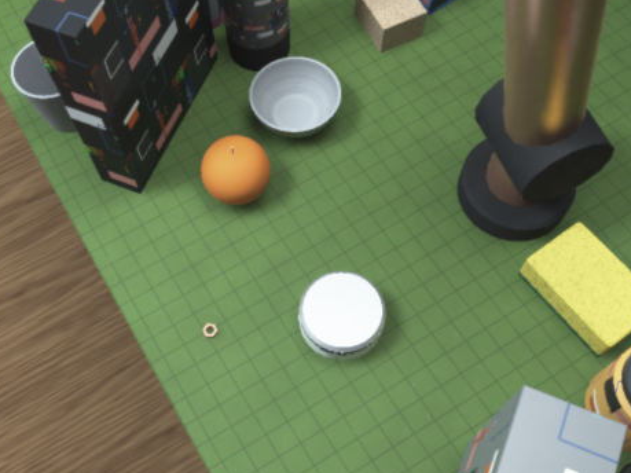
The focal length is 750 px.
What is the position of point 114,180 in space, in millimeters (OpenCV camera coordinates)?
(-225, -62, 826)

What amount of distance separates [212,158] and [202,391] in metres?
0.24

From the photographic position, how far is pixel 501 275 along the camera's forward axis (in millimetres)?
791

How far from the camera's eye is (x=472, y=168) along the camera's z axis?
808 millimetres

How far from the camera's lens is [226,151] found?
0.78 metres

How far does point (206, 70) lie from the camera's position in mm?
895

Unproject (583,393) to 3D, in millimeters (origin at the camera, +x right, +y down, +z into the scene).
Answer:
(257, 152, 737)

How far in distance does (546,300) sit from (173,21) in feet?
1.55

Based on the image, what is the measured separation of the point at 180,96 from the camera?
846 millimetres

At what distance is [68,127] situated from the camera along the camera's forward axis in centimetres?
85.3

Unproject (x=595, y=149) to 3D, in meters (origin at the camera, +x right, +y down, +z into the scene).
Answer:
(0.247, -0.077, 0.683)

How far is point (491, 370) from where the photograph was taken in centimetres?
74.6

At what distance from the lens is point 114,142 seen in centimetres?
74.1

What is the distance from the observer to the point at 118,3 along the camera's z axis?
0.65 m
